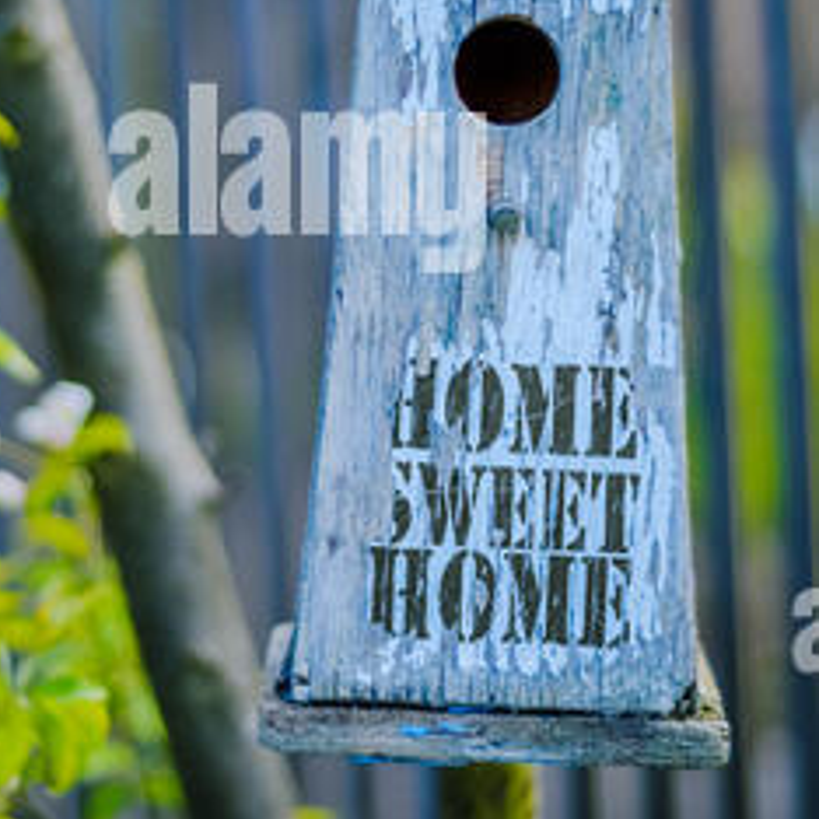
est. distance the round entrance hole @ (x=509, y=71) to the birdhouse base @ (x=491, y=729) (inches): 8.2
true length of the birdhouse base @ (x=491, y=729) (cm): 13.3
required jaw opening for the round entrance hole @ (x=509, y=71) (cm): 3.2
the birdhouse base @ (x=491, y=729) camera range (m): 0.682
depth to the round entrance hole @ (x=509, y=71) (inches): 30.0
